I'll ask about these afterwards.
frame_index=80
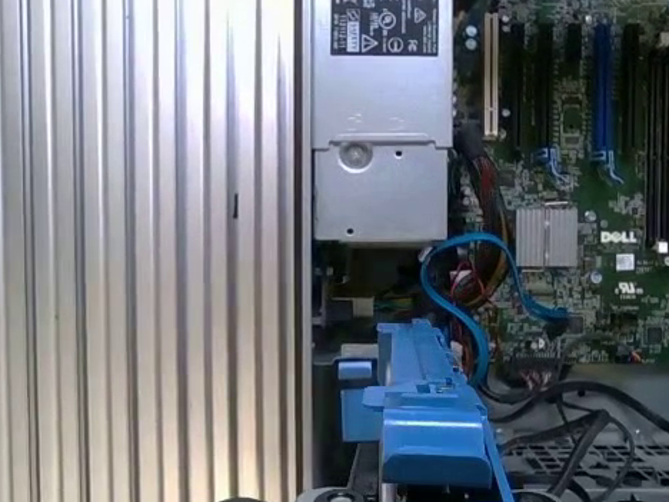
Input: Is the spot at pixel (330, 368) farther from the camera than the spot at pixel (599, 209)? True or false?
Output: false
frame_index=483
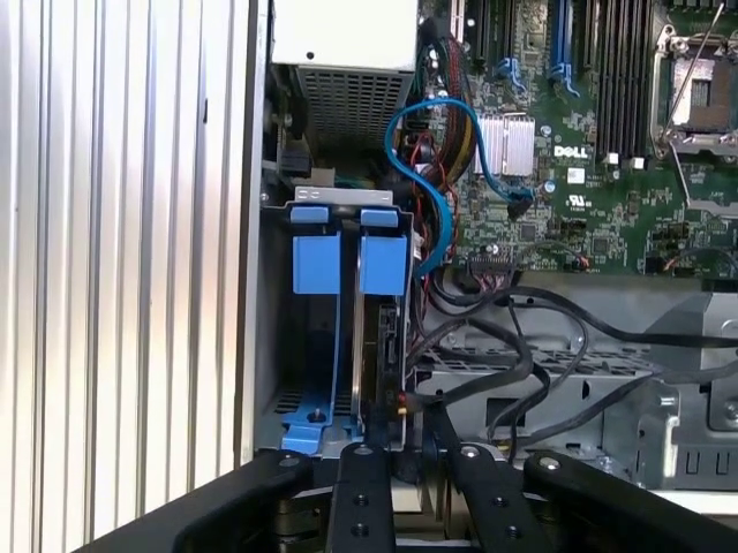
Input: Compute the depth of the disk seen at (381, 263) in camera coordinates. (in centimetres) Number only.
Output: 20.7
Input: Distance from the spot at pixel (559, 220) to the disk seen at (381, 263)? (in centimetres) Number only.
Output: 20.5
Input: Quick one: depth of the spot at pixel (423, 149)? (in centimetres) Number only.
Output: 31.3
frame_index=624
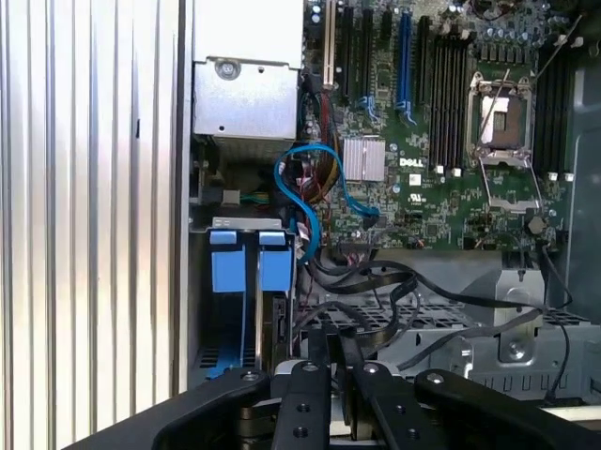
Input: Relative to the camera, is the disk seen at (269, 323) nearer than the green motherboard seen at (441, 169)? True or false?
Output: true
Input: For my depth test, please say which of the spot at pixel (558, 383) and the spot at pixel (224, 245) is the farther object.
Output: spot at pixel (558, 383)
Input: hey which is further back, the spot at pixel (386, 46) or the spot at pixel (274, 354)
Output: spot at pixel (386, 46)
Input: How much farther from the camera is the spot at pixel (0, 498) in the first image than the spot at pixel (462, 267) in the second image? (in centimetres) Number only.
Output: 8.9
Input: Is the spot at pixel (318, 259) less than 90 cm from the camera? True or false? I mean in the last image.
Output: true
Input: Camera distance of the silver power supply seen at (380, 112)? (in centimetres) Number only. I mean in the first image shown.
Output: 26.7
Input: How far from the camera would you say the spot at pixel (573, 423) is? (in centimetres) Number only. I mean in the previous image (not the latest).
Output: 26.4
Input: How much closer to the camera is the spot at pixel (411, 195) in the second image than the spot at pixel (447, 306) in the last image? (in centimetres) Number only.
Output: 12.4
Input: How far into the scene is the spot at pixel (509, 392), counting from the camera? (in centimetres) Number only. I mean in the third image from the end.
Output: 40.2
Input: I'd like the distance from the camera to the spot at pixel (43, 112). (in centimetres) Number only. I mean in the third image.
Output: 35.2
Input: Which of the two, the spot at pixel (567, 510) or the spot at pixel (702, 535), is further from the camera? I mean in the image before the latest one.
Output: spot at pixel (567, 510)
